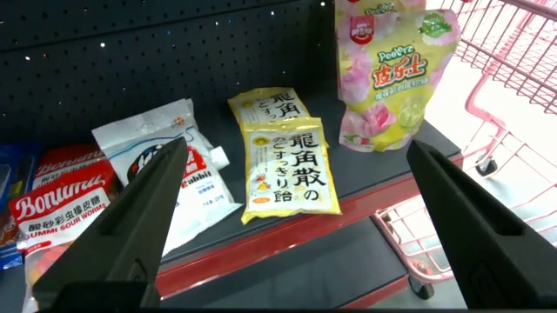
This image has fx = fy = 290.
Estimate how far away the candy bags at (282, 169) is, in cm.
42.5
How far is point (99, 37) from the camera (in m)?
0.40
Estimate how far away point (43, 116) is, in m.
0.44
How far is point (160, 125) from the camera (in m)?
0.44
